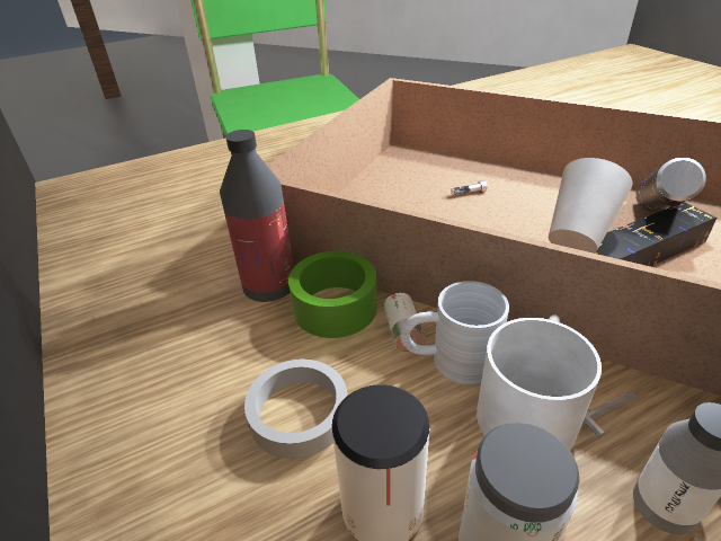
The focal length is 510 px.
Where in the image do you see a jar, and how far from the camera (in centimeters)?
[519,486], 30.3 centimeters

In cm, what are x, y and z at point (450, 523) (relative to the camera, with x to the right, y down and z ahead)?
(7.2, 20.2, 40.8)

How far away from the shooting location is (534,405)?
0.400 meters

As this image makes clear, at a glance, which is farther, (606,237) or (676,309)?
(606,237)

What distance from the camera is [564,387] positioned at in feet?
1.579

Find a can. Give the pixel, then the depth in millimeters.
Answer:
(670, 185), 622 millimeters

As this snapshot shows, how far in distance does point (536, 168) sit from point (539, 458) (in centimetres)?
64.2

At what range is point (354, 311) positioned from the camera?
0.557 metres

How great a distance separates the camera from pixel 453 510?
41.6 cm

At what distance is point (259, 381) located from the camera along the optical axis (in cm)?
49.8

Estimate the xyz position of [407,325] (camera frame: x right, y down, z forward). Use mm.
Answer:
(46, 53, 499)

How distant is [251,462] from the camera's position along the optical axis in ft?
1.498

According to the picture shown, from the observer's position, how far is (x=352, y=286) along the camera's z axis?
0.635 metres

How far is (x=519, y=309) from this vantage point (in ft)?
1.798

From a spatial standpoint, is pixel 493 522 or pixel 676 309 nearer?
pixel 493 522

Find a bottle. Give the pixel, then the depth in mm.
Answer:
(256, 220), 554 mm

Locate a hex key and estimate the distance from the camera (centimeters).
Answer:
[604,409], 47.8 centimeters

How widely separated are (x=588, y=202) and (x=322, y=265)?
315mm

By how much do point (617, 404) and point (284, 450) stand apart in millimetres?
314

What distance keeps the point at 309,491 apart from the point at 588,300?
0.318 metres

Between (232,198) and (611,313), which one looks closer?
(611,313)
